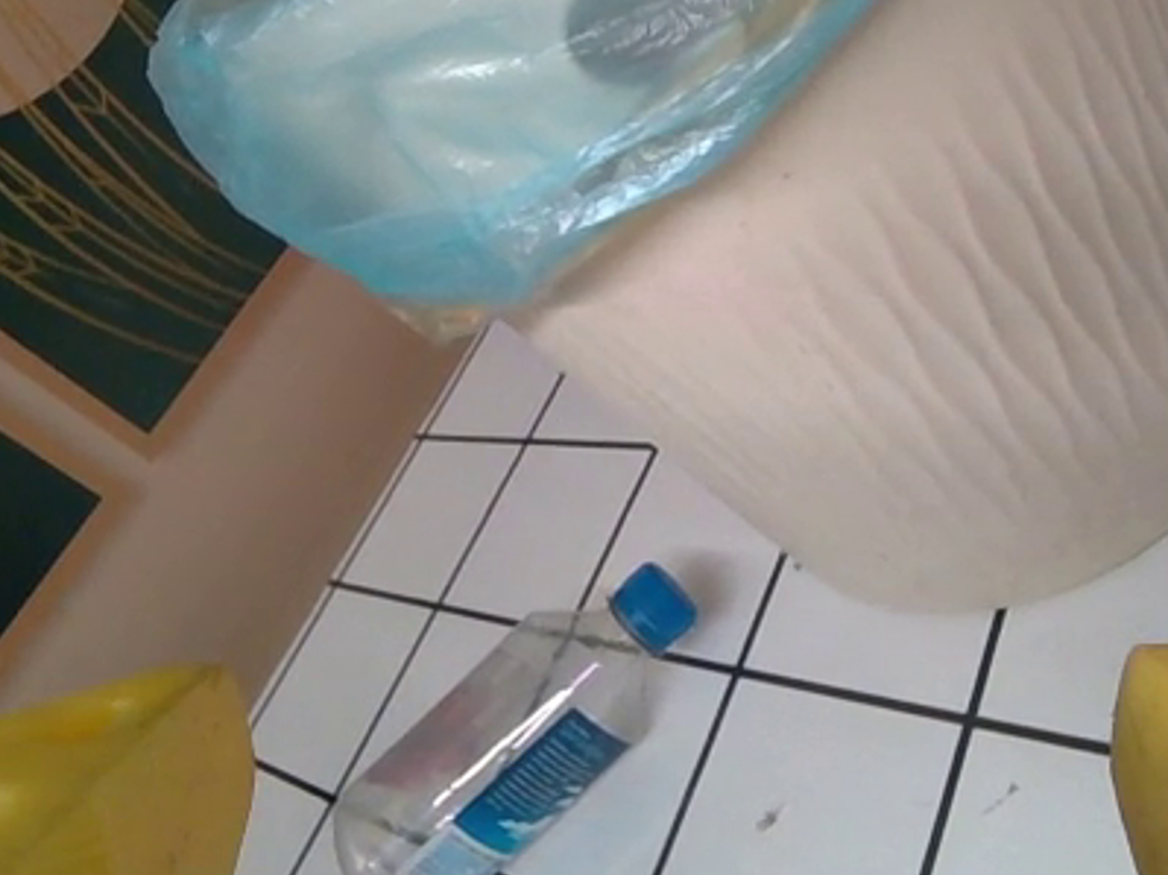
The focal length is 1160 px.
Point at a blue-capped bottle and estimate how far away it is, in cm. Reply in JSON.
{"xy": [548, 712], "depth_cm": 42.9}
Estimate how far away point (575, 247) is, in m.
0.26
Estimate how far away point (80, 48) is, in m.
0.66
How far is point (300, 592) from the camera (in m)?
0.68
